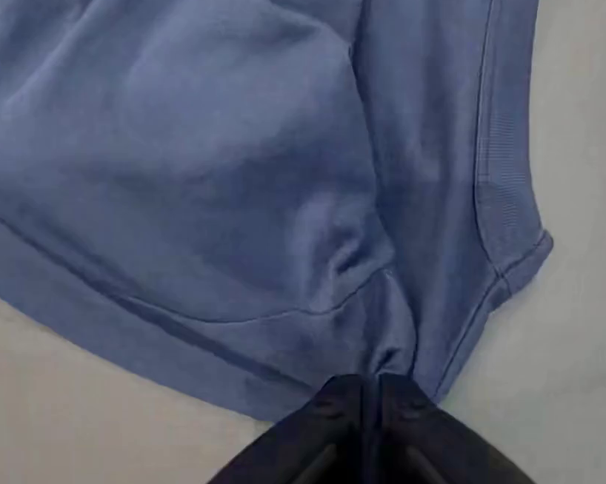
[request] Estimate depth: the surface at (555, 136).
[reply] 11.5 cm.
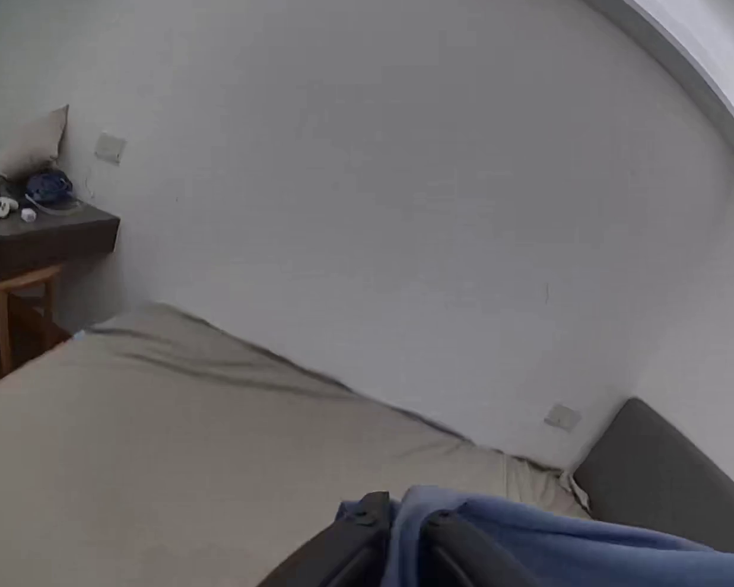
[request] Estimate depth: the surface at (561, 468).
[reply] 123.4 cm.
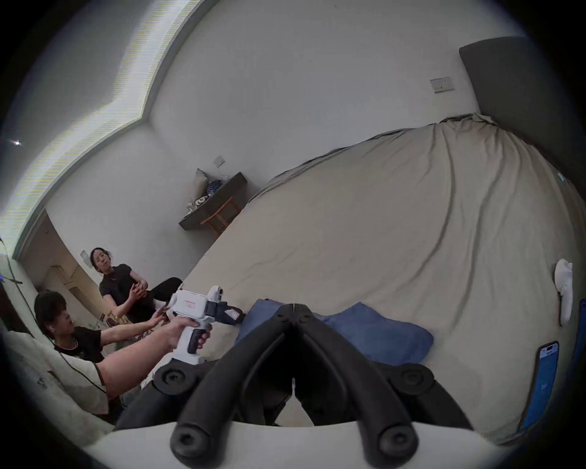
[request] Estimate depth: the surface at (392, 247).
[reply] 37.9 cm.
